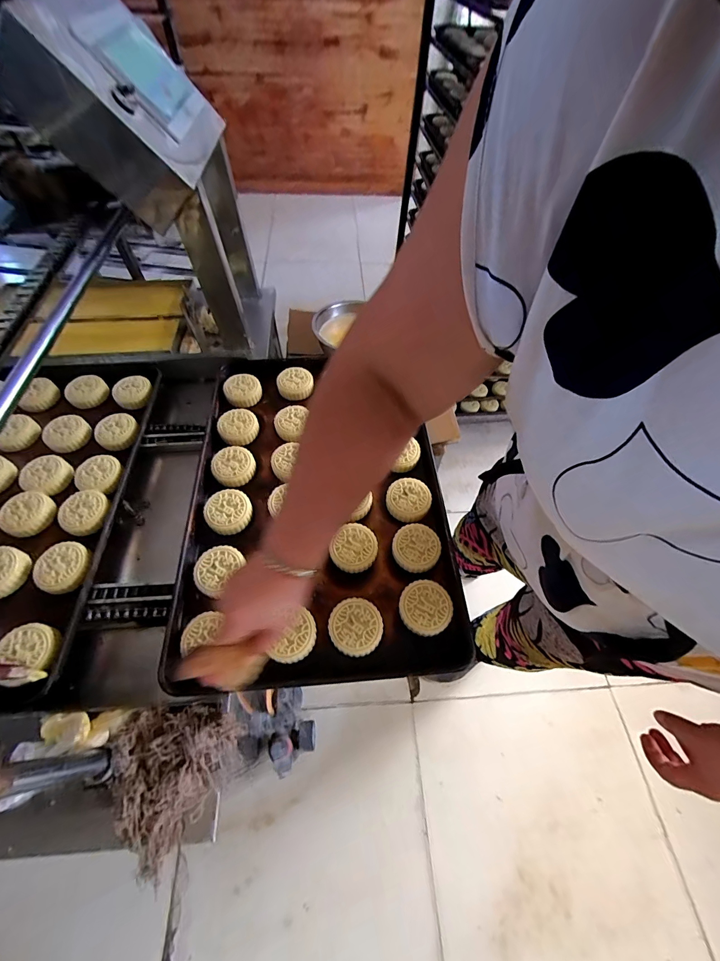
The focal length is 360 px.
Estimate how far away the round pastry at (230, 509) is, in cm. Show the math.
Edge pixels: (202, 512), (252, 512)
Real size: about 8.0 cm
Size in the image = 252 - 202 = 50 px
Distance from the camera = focal length * real size / size in the image = 360 * 8.0 / 50 = 57.6 cm
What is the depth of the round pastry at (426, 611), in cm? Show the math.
Edge pixels: (426, 579), (426, 637)
Real size: about 8.0 cm
Size in the image = 637 - 579 = 58 px
Distance from the camera = focal length * real size / size in the image = 360 * 8.0 / 58 = 49.7 cm
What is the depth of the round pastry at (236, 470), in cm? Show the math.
Edge pixels: (210, 467), (256, 467)
Real size: about 7.9 cm
Size in the image = 256 - 210 = 46 px
Distance from the camera = focal length * real size / size in the image = 360 * 7.9 / 46 = 61.8 cm
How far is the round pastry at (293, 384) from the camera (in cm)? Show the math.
Edge pixels: (276, 384), (314, 384)
Real size: about 7.8 cm
Size in the image = 314 - 276 = 38 px
Distance from the camera = focal length * real size / size in the image = 360 * 7.8 / 38 = 73.9 cm
